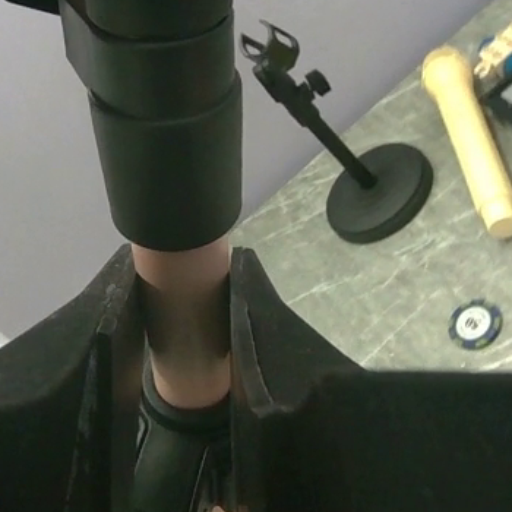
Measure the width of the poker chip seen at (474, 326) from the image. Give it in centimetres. Probably around 3.6 centimetres.
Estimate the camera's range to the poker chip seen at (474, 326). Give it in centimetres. Estimated at 46.3 centimetres.
